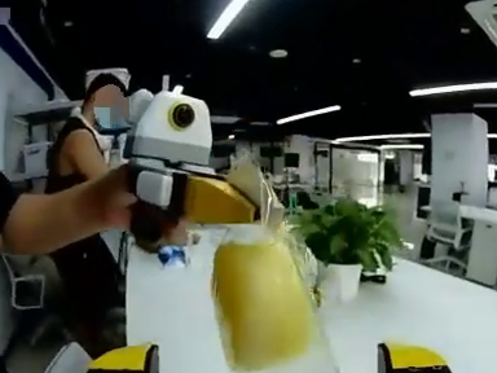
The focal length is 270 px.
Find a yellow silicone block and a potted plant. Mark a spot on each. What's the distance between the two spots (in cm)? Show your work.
Yellow silicone block: at (267, 316), depth ~ 12.4 cm
Potted plant: at (352, 237), depth ~ 75.5 cm
Offset in the image plane ~ 24.4 cm
Depth offset = 75.5 - 12.4 = 63.1 cm
Total distance = sqrt(offset in the image plane**2 + depth offset**2) = sqrt(24.4**2 + 63.1**2) = 67.7 cm
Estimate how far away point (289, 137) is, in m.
5.948
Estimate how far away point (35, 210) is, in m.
0.249
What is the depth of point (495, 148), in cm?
417.7
